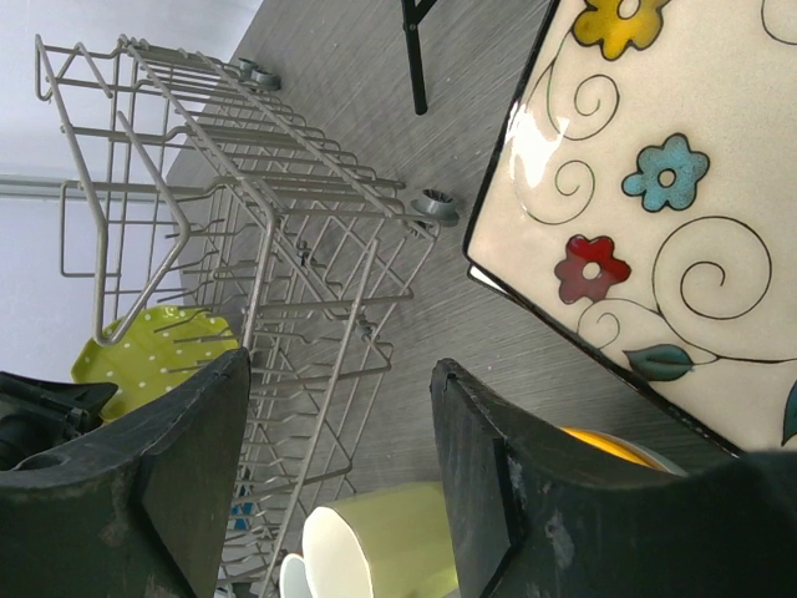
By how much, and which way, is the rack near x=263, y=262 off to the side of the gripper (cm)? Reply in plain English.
The arm's lateral step to align the jaws with the rack near x=263, y=262 is 4.2 cm left.
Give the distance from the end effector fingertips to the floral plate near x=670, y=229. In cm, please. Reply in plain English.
The gap between the jaw tips and the floral plate near x=670, y=229 is about 18.9 cm.
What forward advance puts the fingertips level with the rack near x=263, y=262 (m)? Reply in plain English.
Along the tool axis, the rack near x=263, y=262 sits beyond the tool tip by 0.113 m.
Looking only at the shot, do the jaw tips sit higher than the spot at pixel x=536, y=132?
No.
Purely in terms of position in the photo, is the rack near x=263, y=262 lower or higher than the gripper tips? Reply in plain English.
The rack near x=263, y=262 is higher in the photo.
